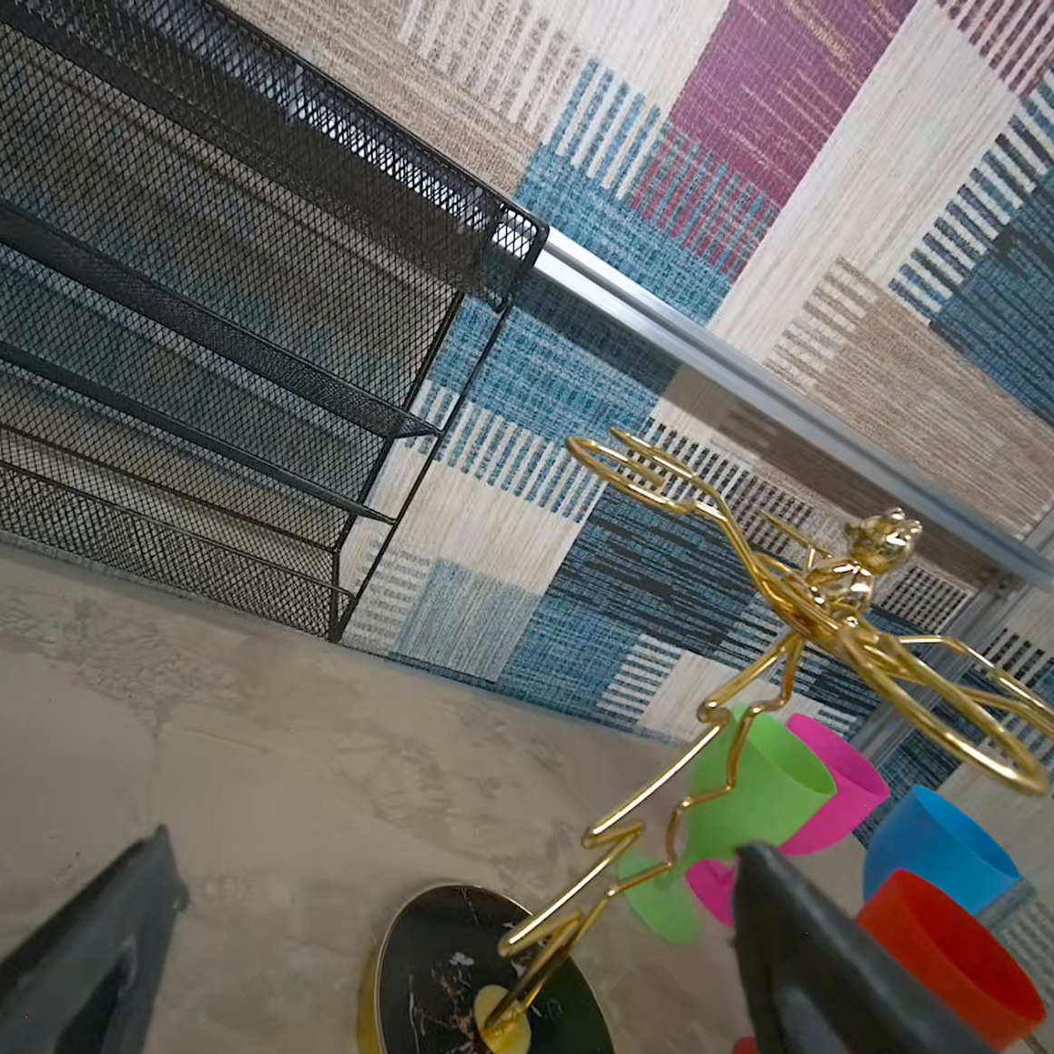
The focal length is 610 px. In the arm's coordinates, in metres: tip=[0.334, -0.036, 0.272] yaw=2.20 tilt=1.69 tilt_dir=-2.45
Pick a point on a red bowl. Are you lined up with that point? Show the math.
Red bowl: pixel (902, 923)
Spot straight below the gripper: below the picture
Gap right in the picture ≈ 0.337 m
Gap up in the picture ≈ 0.184 m
Picture right, in the arm's axes = (cos(yaw), sin(yaw)) = (cos(2.20), sin(2.20)) = (-0.589, 0.808)
Picture up, in the arm's axes = (-sin(yaw), cos(yaw)) = (-0.808, -0.589)
Move = gap right × picture right + gap up × picture up = 0.337 × (-0.589, 0.808) + 0.184 × (-0.808, -0.589) = (-0.347, 0.164) m
Target = tip + move = (0.334, -0.036) + (-0.347, 0.164) = (-0.013, 0.128) m
Length of the move = √((-0.347)² + 0.164²) = 0.384 m
Lined up (within 0.02 m)? 0.384 ≥ 0.02, so no
